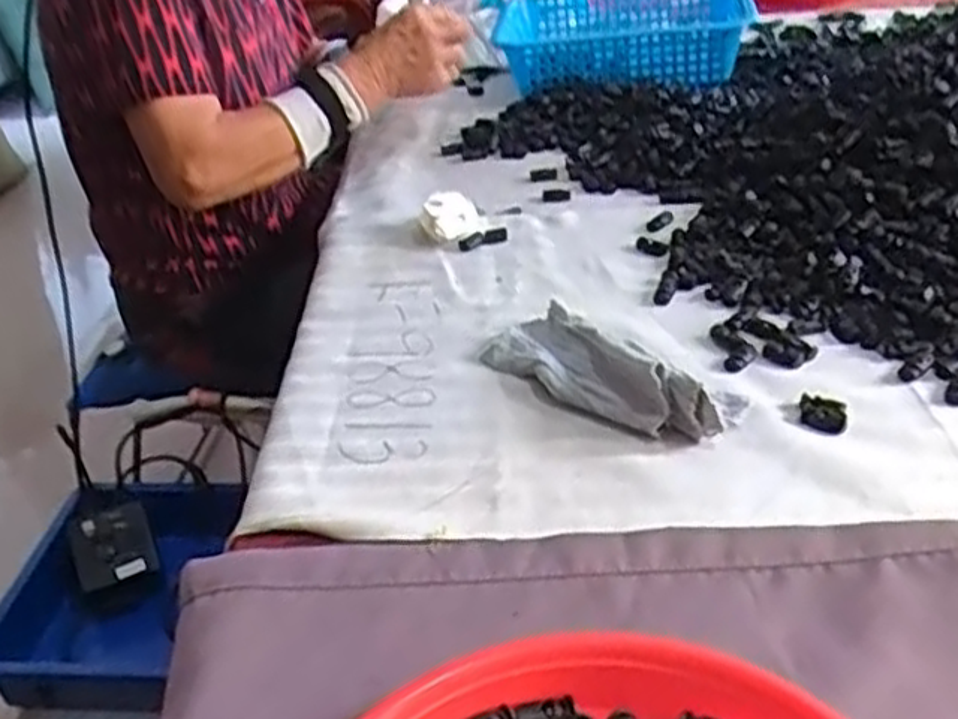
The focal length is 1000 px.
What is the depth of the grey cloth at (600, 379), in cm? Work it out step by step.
Endpoints: (509, 327), (721, 432)
Actual size: about 15.5 cm
Apparent size = sqrt((721 - 509)^2 + (432 - 327)^2) = 237 px
Distance = focal length * actual size / apparent size = 1000 * 15.5 / 237 = 65.4 cm
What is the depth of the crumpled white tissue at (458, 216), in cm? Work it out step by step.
Endpoints: (419, 219), (488, 219)
Actual size: about 6.1 cm
Apparent size = 488 - 419 = 69 px
Distance = focal length * actual size / apparent size = 1000 * 6.1 / 69 = 88.4 cm
